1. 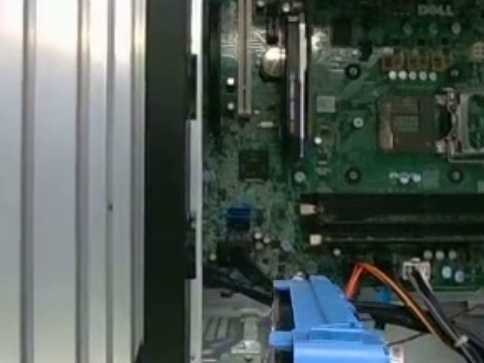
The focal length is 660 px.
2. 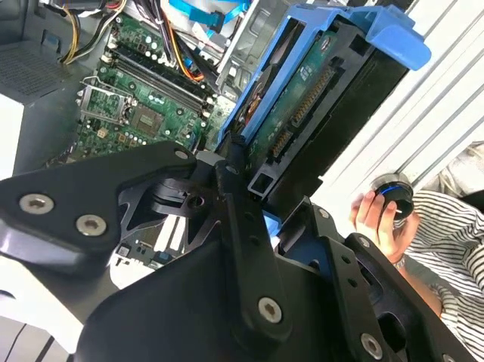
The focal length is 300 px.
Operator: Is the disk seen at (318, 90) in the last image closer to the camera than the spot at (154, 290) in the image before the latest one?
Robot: yes
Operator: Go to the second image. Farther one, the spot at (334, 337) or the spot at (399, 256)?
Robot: the spot at (399, 256)
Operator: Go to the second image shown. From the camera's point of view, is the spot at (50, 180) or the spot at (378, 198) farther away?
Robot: the spot at (378, 198)
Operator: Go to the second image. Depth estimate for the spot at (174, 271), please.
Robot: 3 in
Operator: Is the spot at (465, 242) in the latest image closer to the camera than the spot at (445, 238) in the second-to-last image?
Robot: no
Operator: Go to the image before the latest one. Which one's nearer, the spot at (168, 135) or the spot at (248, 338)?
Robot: the spot at (168, 135)
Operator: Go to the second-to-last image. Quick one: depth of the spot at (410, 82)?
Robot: 19 in
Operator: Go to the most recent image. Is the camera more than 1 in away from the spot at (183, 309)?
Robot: yes
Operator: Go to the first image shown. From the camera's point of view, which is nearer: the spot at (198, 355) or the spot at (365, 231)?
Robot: the spot at (198, 355)
